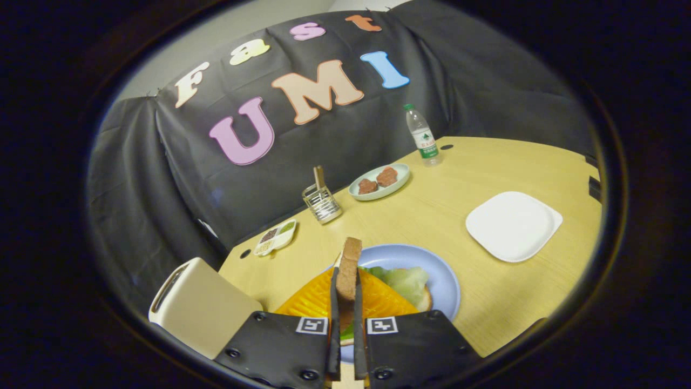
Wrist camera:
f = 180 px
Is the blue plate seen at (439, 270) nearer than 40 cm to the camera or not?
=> Yes.
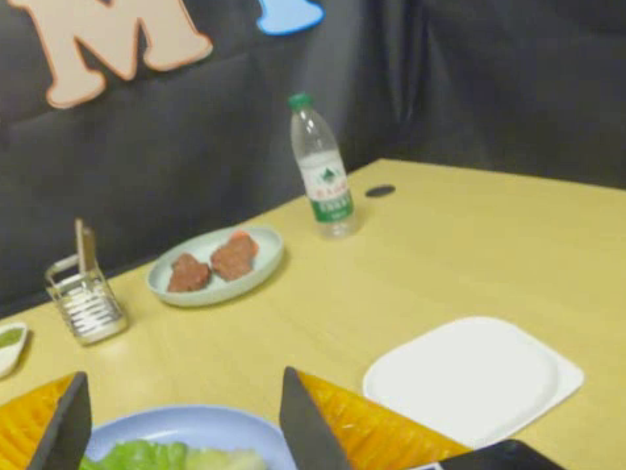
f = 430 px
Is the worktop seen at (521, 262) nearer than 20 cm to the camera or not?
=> No.
